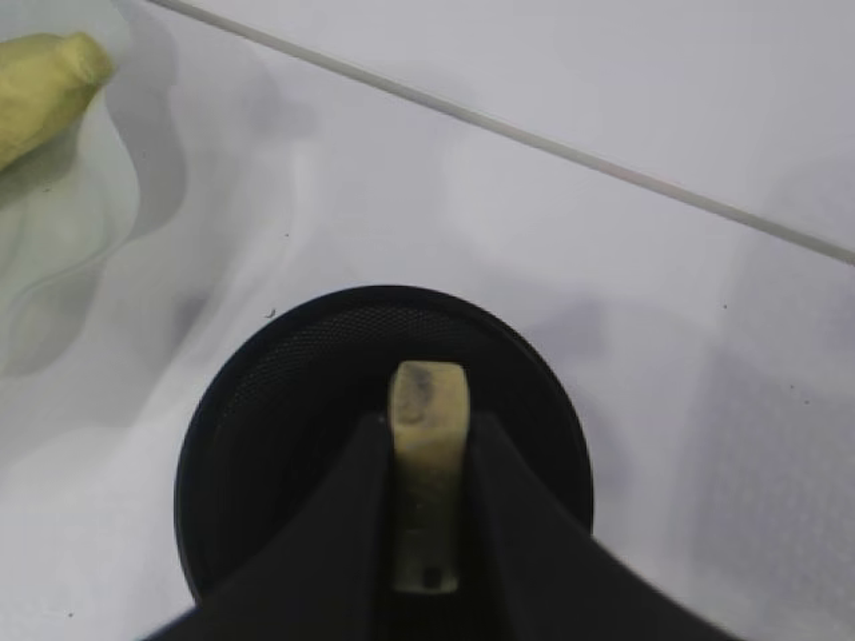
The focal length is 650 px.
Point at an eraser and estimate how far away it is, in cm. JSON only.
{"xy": [425, 468], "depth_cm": 10.3}
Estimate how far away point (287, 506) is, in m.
0.143
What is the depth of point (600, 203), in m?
0.267
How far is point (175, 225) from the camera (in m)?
0.262
